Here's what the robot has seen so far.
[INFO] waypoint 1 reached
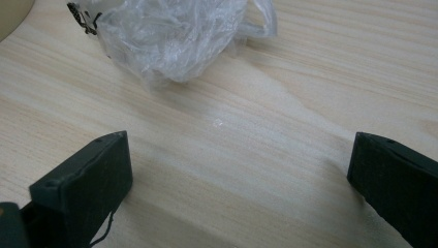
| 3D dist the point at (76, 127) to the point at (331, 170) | 12.1 cm. |
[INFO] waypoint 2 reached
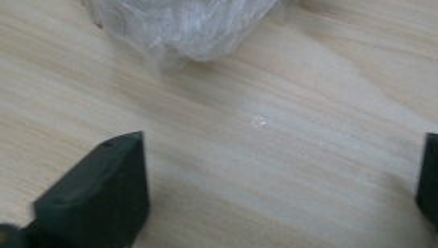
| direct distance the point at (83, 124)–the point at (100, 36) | 3.8 cm. |
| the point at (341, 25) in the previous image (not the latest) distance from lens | 14.0 cm. |
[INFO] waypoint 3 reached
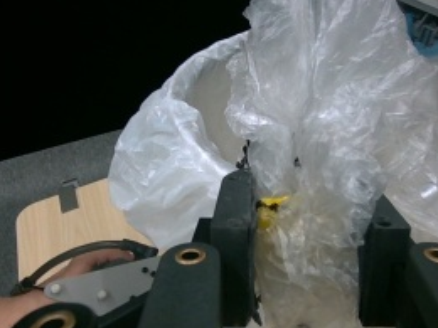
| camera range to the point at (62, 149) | 154.5 cm. |
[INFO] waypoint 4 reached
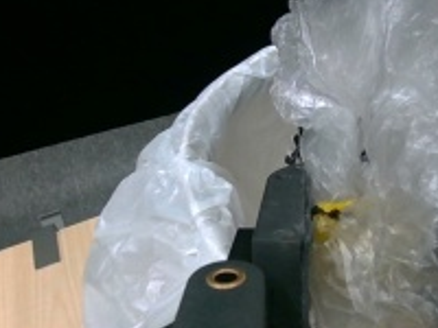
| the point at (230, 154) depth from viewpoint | 21.3 cm. |
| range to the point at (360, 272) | 8.6 cm. |
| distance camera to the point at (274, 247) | 7.6 cm. |
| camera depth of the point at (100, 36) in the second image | 13.7 cm. |
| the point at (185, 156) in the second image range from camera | 11.1 cm. |
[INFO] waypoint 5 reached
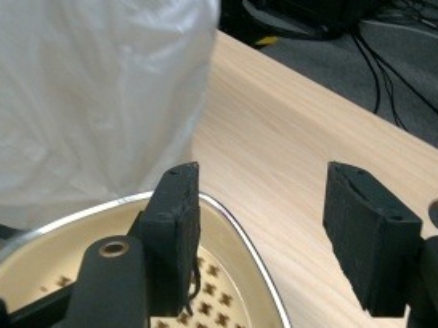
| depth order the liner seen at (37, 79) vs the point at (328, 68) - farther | The point at (328, 68). |
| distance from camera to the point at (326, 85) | 148.2 cm. |
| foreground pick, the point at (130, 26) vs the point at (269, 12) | The point at (130, 26). |
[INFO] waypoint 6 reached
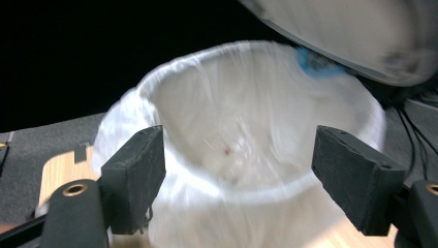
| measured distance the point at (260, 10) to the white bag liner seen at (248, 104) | 12.6 cm. |
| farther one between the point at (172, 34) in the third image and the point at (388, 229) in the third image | The point at (172, 34) in the third image. |
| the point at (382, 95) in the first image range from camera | 11.7 cm. |
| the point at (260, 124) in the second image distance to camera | 11.4 cm. |
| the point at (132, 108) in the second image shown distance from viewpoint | 12.1 cm. |
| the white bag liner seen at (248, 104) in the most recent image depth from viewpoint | 33.7 cm. |
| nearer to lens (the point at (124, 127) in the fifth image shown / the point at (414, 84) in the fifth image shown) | The point at (124, 127) in the fifth image shown. |
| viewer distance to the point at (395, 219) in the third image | 7.6 cm. |
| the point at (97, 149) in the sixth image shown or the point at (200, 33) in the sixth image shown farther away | The point at (200, 33) in the sixth image shown. |
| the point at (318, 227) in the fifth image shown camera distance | 34.2 cm. |
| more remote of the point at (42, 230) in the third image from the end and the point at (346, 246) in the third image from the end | The point at (42, 230) in the third image from the end. |
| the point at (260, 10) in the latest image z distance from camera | 27.8 cm. |
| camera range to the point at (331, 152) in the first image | 10.3 cm. |
